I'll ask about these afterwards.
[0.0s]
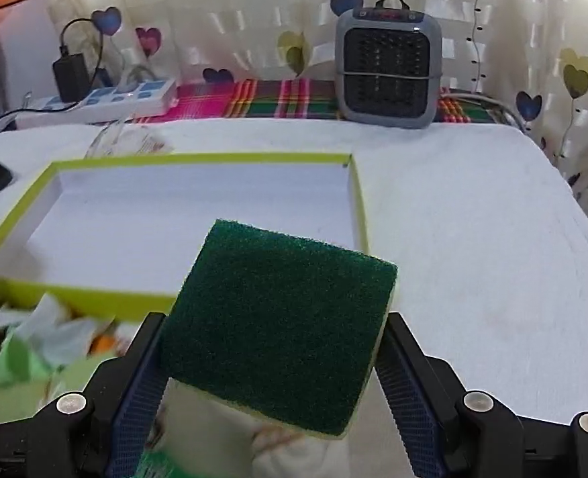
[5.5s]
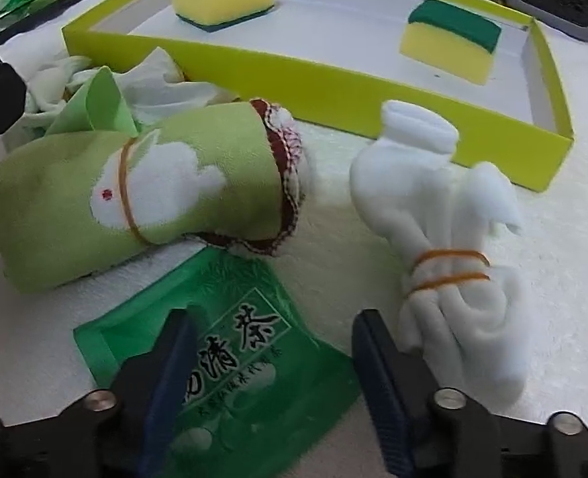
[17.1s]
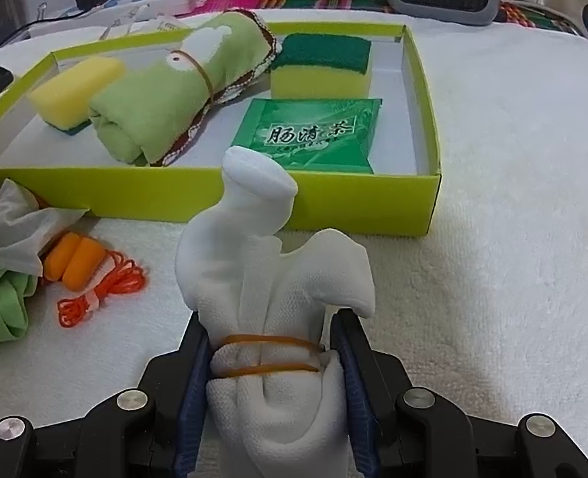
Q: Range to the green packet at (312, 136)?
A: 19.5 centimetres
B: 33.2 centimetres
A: A
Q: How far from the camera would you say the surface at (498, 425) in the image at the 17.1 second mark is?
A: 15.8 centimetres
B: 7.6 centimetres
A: B
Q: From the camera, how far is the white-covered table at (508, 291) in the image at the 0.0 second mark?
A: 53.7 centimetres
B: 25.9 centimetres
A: B
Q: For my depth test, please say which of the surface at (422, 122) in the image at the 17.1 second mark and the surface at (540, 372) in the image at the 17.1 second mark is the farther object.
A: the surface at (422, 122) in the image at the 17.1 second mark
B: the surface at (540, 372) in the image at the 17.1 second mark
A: A
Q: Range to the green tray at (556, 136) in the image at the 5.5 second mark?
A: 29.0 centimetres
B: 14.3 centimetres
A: B
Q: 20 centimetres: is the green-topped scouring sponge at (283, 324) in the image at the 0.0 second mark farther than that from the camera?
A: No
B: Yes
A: A
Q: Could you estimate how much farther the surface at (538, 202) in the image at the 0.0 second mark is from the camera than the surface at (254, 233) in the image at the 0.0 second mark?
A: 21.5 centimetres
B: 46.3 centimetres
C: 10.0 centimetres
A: A
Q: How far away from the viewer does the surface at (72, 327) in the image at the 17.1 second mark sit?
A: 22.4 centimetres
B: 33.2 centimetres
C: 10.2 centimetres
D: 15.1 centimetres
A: D
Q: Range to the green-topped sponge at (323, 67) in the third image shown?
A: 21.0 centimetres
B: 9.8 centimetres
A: A
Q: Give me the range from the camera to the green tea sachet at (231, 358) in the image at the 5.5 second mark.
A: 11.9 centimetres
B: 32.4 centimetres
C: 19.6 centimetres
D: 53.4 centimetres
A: A
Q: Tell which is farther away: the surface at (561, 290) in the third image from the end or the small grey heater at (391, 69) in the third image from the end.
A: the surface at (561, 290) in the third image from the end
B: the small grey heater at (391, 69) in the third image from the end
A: B
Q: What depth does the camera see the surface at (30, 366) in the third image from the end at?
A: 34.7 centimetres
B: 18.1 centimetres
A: B
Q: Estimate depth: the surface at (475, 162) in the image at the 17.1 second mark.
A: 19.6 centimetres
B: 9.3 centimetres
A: A
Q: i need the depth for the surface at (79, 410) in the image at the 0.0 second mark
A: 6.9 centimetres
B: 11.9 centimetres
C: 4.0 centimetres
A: A
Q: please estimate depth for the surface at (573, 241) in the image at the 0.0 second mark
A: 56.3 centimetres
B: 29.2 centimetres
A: B
